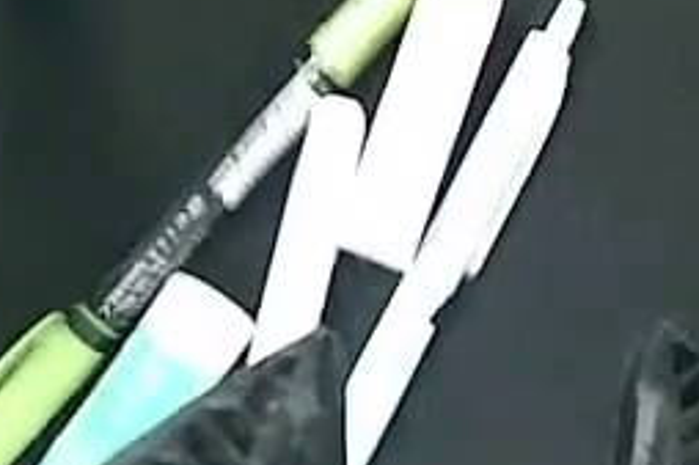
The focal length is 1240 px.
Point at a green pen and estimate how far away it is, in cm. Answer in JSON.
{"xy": [42, 372], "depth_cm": 24.7}
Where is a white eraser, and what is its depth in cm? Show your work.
Position in the image: (452, 26)
Edges: (379, 101), (460, 128)
Size in the image = √((460 - 379)² + (128 - 101)²) = 85 px
Physical size ≈ 1.8 cm
Depth = focal length · physical size / size in the image = 1240 · 1.8 / 85 = 26.3 cm
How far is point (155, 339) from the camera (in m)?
0.245
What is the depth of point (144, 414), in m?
0.246
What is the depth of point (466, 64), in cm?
25.8
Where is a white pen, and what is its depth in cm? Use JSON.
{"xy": [502, 158], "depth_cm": 26.0}
